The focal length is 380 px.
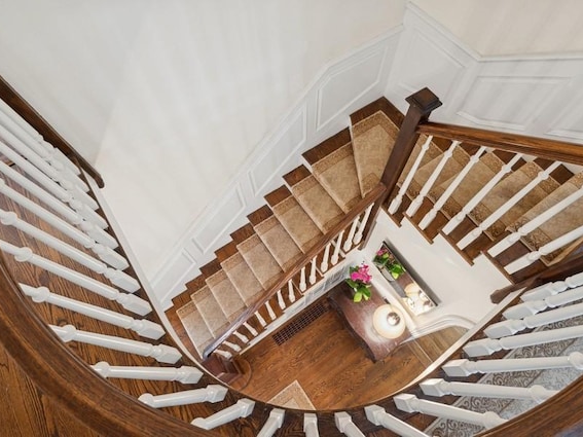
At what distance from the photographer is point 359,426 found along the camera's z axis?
1.53m

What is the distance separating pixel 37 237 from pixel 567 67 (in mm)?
2842

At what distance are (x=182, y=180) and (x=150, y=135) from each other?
0.51 meters

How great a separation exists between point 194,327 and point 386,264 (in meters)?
1.92

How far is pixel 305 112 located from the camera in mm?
2953

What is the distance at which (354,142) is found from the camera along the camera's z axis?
3410 millimetres

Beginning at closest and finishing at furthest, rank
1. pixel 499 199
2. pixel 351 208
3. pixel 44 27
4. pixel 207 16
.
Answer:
1. pixel 44 27
2. pixel 207 16
3. pixel 499 199
4. pixel 351 208

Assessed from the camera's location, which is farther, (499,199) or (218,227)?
(218,227)

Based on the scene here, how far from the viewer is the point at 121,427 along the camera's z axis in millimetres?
889

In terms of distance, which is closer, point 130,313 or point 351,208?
point 130,313

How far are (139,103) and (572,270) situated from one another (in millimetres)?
2287

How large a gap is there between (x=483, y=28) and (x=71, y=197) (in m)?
2.68

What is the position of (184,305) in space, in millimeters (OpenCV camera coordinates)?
(-1041, 853, 3759)

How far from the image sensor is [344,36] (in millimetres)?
2680

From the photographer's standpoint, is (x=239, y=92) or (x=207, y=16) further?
(x=239, y=92)

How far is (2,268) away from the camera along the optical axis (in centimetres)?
94

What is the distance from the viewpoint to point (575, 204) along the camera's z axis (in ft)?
7.30

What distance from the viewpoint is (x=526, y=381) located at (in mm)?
1705

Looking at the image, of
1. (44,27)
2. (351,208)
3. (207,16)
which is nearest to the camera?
(44,27)

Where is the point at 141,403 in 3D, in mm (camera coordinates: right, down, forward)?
(-361, 445, 930)

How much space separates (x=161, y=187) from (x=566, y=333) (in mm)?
2382

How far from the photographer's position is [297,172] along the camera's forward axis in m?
3.62

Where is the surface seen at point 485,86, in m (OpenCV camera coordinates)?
(1.44, -0.98, 2.79)
